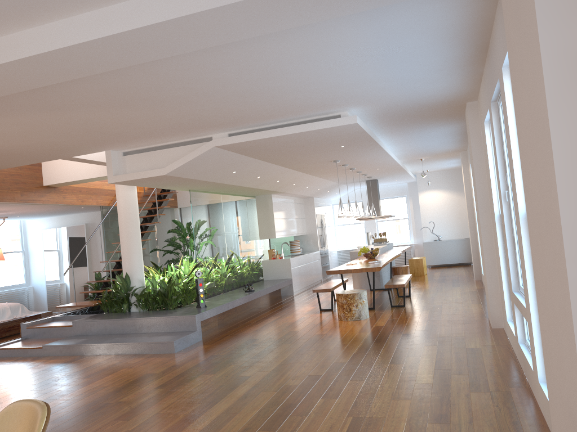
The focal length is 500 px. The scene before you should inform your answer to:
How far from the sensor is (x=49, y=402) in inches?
185

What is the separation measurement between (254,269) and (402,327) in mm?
4852

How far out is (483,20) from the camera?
3.50 meters

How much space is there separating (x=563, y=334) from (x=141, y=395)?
3.96 m

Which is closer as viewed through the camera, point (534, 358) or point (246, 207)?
point (534, 358)

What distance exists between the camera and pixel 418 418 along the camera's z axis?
11.2 feet

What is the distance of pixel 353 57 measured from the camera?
3.99 m

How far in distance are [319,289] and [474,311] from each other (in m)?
2.44

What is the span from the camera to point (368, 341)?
588cm

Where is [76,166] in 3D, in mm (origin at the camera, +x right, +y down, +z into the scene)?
(-3496, -822, 8235)

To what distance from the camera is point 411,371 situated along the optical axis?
14.8 feet

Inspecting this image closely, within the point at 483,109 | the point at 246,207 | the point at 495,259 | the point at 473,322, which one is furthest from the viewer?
the point at 246,207

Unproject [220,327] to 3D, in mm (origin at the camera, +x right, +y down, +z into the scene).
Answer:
(-1076, 1749, 7853)

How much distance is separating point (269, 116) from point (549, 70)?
14.4 feet

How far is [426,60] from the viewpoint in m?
4.25

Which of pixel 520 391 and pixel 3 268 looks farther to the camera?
pixel 3 268

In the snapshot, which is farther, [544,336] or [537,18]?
[544,336]

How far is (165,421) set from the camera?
3.88 meters

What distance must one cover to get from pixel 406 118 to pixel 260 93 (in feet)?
8.55

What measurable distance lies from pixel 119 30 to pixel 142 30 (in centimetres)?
14

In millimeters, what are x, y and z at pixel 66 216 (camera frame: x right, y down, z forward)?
(-5468, 7, 12292)

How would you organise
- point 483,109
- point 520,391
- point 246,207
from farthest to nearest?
point 246,207 → point 483,109 → point 520,391

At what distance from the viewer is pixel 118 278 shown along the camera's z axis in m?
8.14
